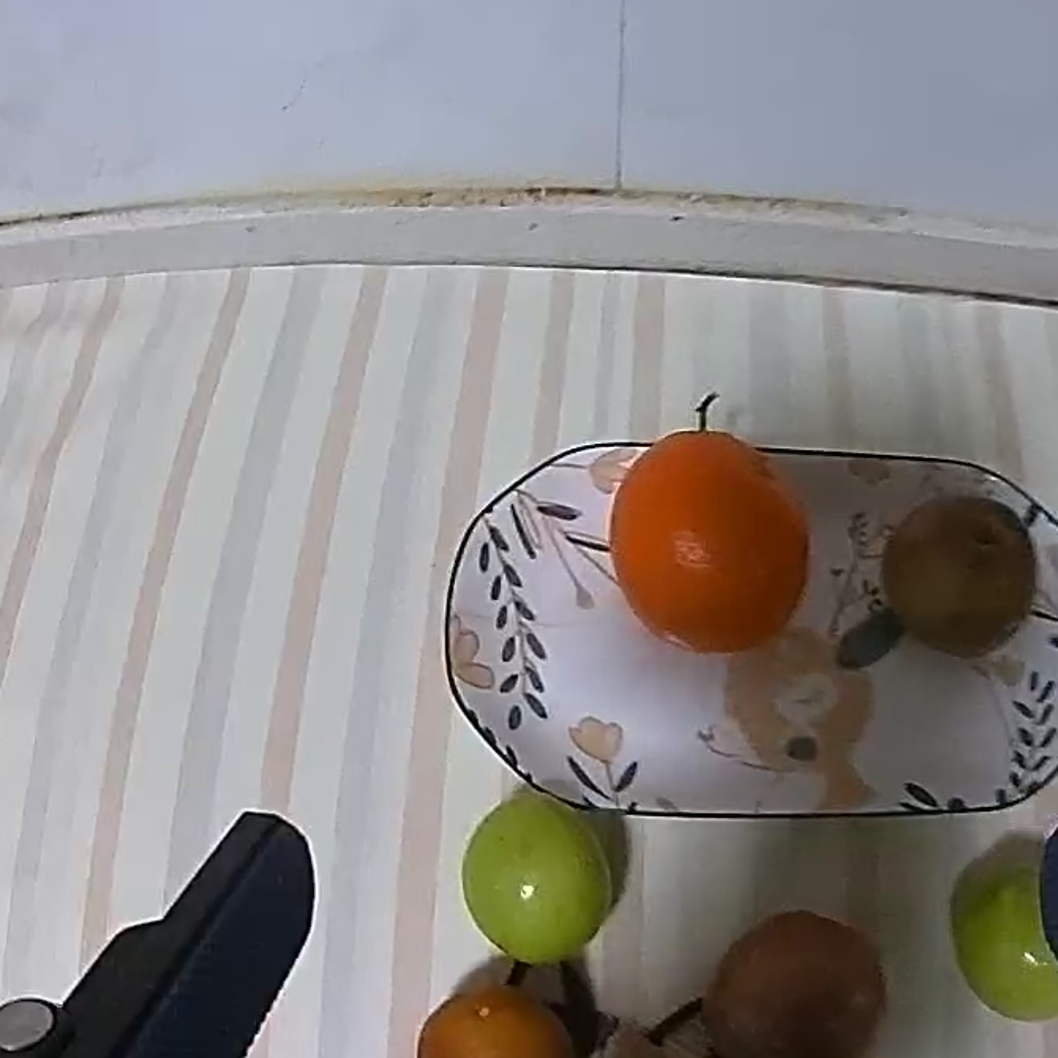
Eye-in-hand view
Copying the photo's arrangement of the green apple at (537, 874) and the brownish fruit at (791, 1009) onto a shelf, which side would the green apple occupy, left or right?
left
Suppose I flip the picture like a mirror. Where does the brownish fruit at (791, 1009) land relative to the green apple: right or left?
left
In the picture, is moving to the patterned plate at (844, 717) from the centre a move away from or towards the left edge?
away from
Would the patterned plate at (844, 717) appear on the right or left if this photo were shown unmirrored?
right
